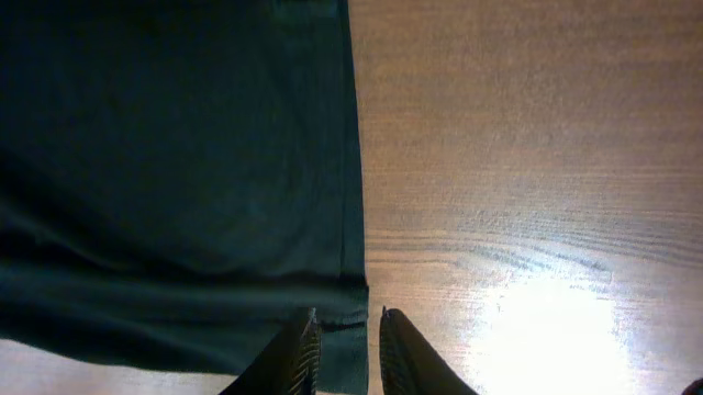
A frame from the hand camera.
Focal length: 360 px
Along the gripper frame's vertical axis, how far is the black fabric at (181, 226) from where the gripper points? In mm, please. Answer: It's 70 millimeters down.
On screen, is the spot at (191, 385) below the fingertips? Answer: Yes.
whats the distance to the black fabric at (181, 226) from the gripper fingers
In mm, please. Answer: Estimated at 234 millimeters.
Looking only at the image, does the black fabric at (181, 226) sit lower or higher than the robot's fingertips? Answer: The black fabric at (181, 226) is higher in the image.
